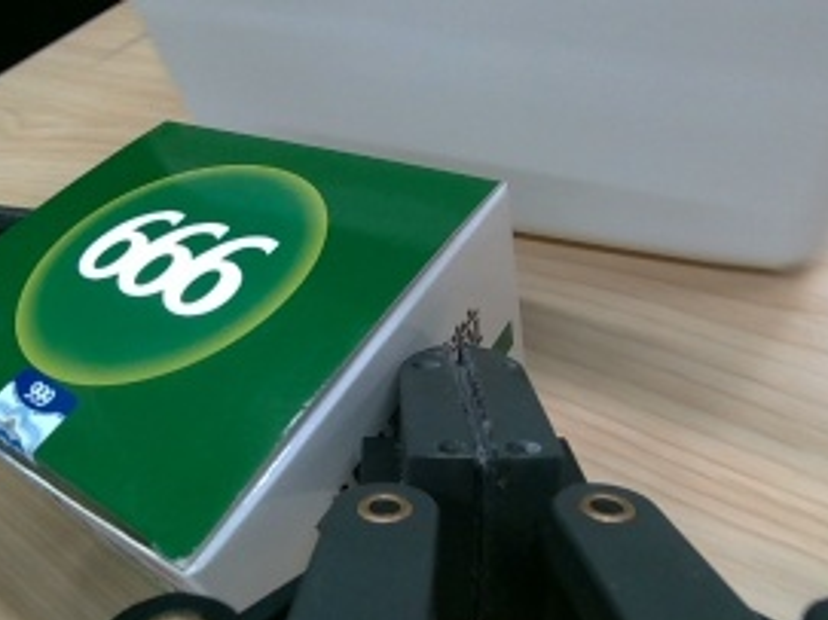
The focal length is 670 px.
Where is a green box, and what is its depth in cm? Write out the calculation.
Location: (169, 334)
Edge pixels: (50, 490), (367, 159)
Apparent span = √((367 - 50)² + (490 - 159)²) = 458 px
Real span ≈ 7.7 cm
Distance from the camera = focal length · real span / apparent span = 670 · 7.7 / 458 = 11.3 cm
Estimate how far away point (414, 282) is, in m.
0.093
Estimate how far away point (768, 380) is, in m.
0.160
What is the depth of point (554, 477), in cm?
7.7
